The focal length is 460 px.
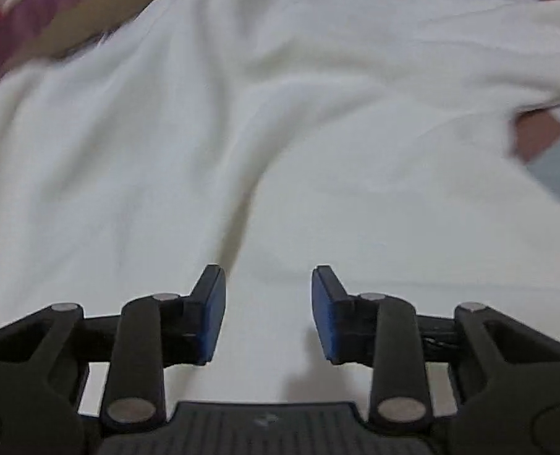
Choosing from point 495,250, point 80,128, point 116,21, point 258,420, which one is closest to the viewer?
point 258,420

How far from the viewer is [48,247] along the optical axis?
343mm

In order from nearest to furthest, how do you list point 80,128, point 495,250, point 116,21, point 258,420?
point 258,420, point 495,250, point 80,128, point 116,21

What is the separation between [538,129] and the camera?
1.247 ft

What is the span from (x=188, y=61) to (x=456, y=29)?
0.876 ft

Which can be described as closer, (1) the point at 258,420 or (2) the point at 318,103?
(1) the point at 258,420

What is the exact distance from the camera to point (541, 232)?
12.34 inches

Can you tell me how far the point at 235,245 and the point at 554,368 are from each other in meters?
0.283

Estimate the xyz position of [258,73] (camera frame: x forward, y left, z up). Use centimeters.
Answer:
(39.3, 1.9, 13.5)

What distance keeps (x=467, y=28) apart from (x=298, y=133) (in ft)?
0.718

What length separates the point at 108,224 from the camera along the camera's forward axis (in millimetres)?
348

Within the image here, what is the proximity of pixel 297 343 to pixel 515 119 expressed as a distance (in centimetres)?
27.9

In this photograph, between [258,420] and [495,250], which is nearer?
[258,420]

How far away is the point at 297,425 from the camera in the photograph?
6.5 cm

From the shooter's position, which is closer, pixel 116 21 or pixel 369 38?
pixel 369 38

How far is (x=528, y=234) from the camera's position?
0.313m

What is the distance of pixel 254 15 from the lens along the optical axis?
0.397m

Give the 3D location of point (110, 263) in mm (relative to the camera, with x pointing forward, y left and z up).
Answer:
(336, 127, -29)

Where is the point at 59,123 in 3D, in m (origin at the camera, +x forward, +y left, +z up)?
(0.368, 0.194, 0.087)

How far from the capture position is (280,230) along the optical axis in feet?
1.124

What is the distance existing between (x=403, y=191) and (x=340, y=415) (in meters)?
0.291

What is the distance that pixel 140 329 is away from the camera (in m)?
0.089

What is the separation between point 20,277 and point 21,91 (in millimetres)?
173
